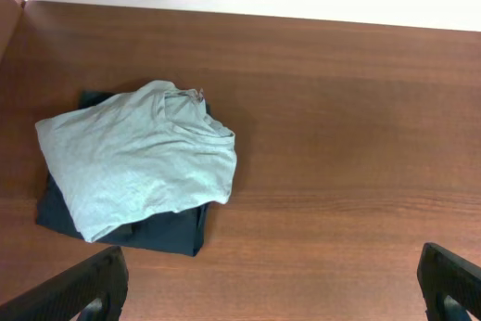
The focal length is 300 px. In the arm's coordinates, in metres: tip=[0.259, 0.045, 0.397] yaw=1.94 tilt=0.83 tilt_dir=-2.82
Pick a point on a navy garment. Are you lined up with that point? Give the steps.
Navy garment: pixel (170, 232)
Spot straight below the gripper: (259, 270)
Gap right in the image ≈ -0.134 m
Gap up in the image ≈ 0.051 m
Image right, in the arm's axes = (cos(yaw), sin(yaw)) = (cos(1.94), sin(1.94)) = (-0.361, 0.933)
Image up, in the arm's axes = (-sin(yaw), cos(yaw)) = (-0.933, -0.361)
Move = gap right × image right + gap up × image up = -0.134 × (-0.361, 0.933) + 0.051 × (-0.933, -0.361) = (0.001, -0.143) m
Target = tip + move = (0.259, 0.045) + (0.001, -0.143) = (0.260, -0.098) m
Length of the move = √(0.001² + (-0.143)²) = 0.143 m
Lined up (within 0.02 m)? 0.143 ≥ 0.02, so no
